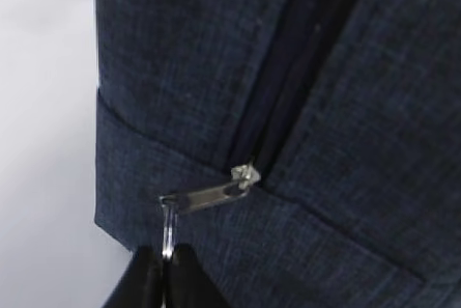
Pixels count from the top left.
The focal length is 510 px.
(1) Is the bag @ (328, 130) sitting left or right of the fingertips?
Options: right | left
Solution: right
